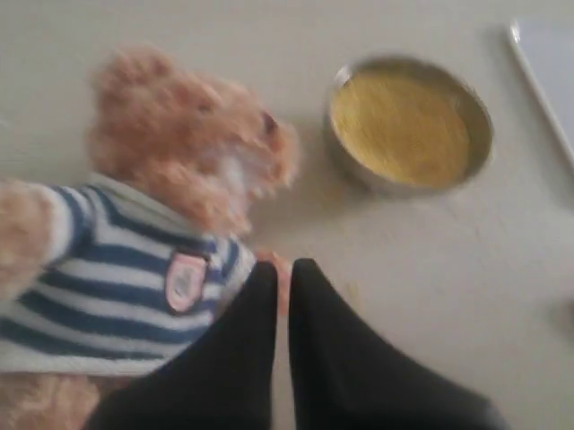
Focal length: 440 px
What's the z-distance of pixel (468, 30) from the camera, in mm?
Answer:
Roughly 508mm
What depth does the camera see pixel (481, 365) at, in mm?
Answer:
Roughly 337mm
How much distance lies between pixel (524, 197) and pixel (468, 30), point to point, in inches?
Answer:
Roughly 8.3in
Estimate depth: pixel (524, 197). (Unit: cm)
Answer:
Roughly 41.6cm
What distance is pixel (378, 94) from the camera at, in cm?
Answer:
Roughly 39.4cm
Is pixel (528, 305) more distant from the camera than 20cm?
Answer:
Yes
